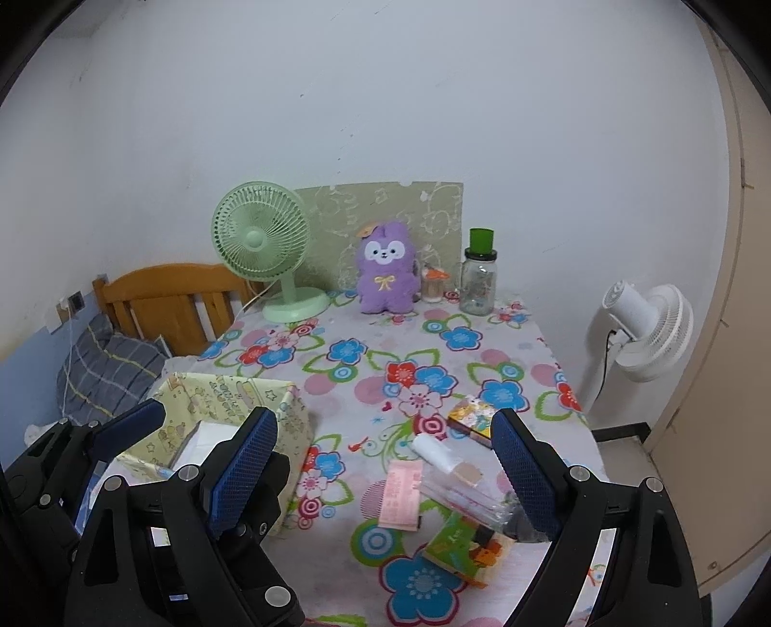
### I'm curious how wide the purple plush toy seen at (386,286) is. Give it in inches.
Close to 5.0 in.

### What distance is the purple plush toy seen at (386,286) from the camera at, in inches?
25.5 in from the camera.

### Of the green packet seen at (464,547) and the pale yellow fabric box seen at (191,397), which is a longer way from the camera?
The pale yellow fabric box is more distant.

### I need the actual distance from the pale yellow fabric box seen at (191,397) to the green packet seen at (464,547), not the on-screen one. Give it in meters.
It's about 0.392 m.

